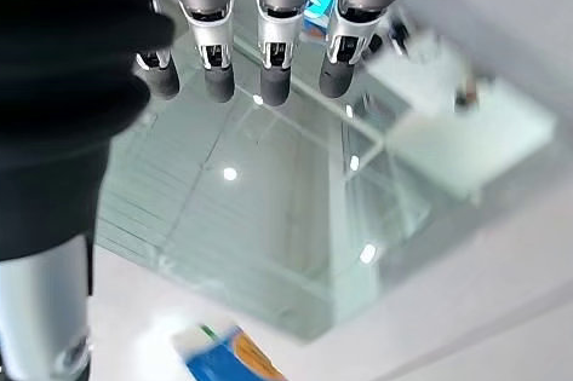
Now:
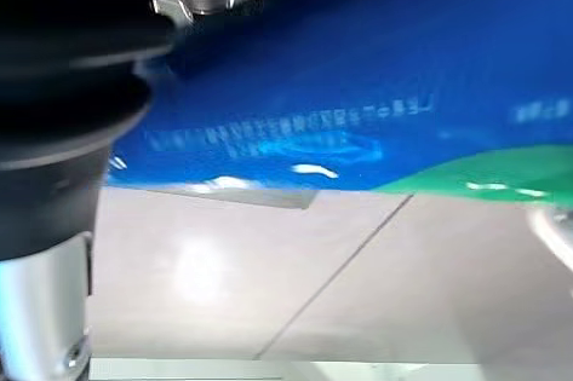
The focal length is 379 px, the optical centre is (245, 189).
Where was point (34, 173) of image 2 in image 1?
on the gripper
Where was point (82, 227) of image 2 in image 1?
on the gripper
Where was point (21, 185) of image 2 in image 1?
on the gripper
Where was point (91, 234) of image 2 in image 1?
on the gripper
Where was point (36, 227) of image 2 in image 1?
on the gripper
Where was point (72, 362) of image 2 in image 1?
on the gripper
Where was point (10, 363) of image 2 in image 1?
on the gripper
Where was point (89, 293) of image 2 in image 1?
on the gripper
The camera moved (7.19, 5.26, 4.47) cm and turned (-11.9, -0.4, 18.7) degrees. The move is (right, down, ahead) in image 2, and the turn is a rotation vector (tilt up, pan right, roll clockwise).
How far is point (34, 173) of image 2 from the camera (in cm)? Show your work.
Match in image 1: it moves with the camera, so can't triangulate
Depth by eye ≈ 6.3 cm
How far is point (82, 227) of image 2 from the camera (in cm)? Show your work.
Match in image 1: it moves with the camera, so can't triangulate
Depth by eye ≈ 7.8 cm
